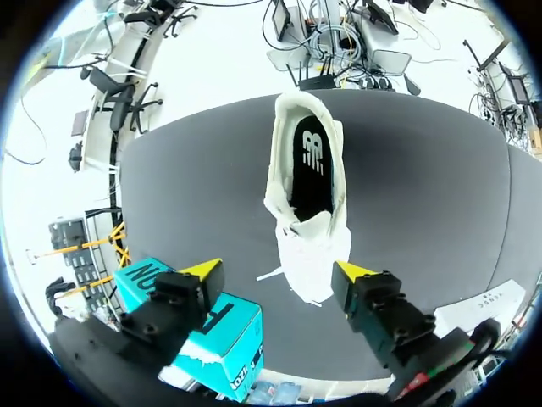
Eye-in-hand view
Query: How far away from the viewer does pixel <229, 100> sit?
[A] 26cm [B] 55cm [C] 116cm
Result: C
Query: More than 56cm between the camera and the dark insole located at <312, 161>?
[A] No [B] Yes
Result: A
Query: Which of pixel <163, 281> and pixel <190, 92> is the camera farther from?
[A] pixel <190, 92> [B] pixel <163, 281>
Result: A
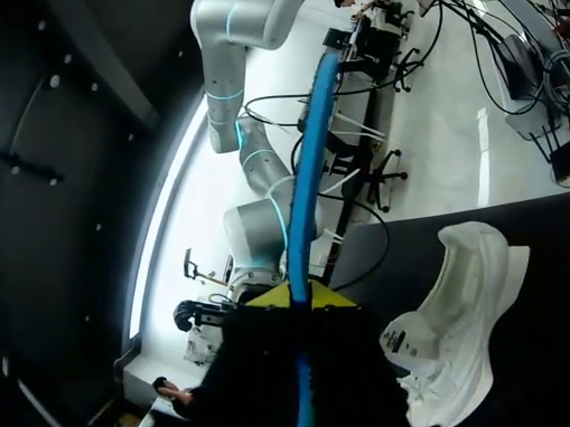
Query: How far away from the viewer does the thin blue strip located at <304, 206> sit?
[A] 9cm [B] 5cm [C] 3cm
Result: A
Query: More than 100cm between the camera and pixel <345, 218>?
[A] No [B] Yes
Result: B
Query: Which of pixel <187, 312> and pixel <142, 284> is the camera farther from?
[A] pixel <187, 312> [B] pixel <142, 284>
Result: B
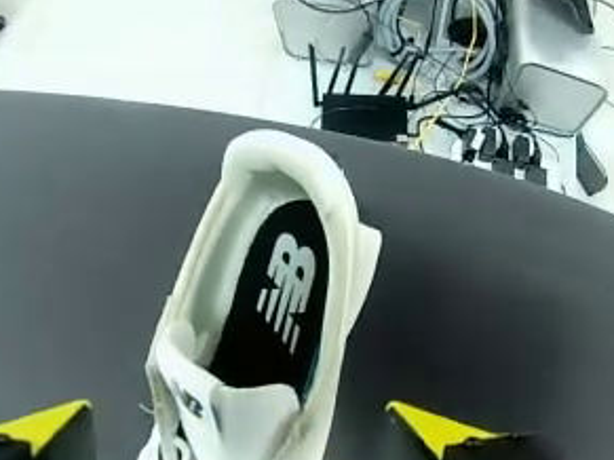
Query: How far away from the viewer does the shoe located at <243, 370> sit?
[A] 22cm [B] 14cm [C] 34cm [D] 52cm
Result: A
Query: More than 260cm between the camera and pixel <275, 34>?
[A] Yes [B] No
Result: B
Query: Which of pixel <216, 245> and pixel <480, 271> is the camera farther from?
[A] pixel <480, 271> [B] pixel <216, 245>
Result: A
